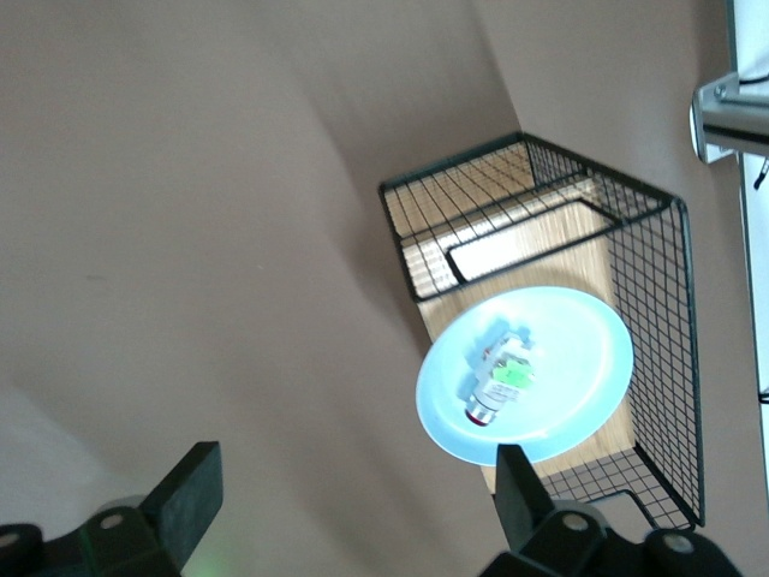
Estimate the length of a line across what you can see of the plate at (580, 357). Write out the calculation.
True size ≈ 18.4 cm
Opposite edges: (417, 384), (632, 366)
Size in the image = sqrt((632 - 417)^2 + (384 - 366)^2) = 216 px
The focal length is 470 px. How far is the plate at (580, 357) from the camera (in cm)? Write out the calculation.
Depth = focal length * true size / size in the image = 470 * 18.4 / 216 = 40.0 cm
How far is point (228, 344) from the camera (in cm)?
54.8
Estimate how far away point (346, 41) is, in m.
0.419
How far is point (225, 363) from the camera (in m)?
0.560
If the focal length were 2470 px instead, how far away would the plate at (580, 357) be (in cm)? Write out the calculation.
Depth = focal length * true size / size in the image = 2470 * 18.4 / 216 = 210.4 cm
